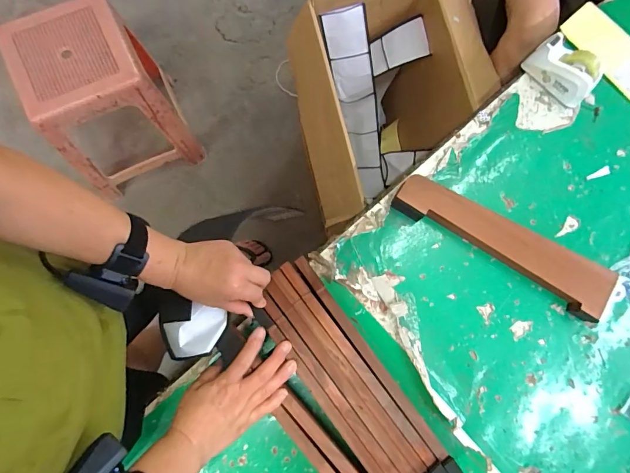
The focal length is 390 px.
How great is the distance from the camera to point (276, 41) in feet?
4.611

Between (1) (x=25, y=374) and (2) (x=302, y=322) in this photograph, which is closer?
(1) (x=25, y=374)

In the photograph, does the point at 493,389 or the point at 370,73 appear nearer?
the point at 493,389

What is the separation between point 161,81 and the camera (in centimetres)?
126.0

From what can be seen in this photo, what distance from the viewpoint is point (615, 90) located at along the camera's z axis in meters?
0.679

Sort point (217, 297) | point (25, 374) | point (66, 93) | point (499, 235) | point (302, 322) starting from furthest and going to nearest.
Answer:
point (66, 93) > point (499, 235) > point (302, 322) > point (217, 297) > point (25, 374)

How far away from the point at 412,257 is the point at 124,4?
1.462m

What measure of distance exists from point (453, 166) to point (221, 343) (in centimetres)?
46.0

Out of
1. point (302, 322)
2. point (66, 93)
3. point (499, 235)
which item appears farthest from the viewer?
point (66, 93)

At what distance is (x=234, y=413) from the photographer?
1.577ft

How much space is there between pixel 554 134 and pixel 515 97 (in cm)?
9.2

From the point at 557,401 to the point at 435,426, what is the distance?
0.619 ft

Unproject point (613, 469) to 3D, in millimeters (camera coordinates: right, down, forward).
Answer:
(429, 336, 558)

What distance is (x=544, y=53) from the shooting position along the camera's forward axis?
639mm

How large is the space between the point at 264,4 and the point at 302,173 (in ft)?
2.211

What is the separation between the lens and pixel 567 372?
580mm

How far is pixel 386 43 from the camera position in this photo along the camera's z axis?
93.9 centimetres

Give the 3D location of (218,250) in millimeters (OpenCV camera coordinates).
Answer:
(-119, 17, 477)

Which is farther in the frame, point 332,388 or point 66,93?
point 66,93

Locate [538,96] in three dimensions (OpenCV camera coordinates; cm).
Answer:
(38.9, -24.4, 67.5)

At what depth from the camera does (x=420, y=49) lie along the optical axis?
0.897 meters

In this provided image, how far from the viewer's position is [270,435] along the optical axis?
1.793 ft

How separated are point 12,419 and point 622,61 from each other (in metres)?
0.976
